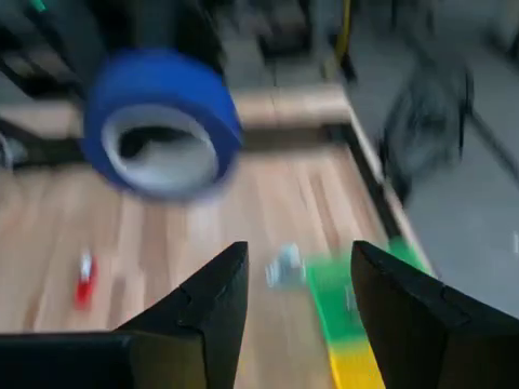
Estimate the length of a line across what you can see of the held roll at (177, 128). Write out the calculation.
Physical size ≈ 5.9 cm
Edges: (89, 104), (239, 146)
Apparent size = √((239 - 89)² + (146 - 104)²) = 156 px
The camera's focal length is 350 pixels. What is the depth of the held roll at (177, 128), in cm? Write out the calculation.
Depth = focal length · physical size / apparent size = 350 · 5.9 / 156 = 13.2 cm
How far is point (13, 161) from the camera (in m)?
0.59
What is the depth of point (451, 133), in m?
1.64
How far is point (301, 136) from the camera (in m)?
0.68
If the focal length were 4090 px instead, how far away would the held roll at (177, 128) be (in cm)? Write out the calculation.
Depth = focal length · physical size / apparent size = 4090 · 5.9 / 156 = 154.7 cm
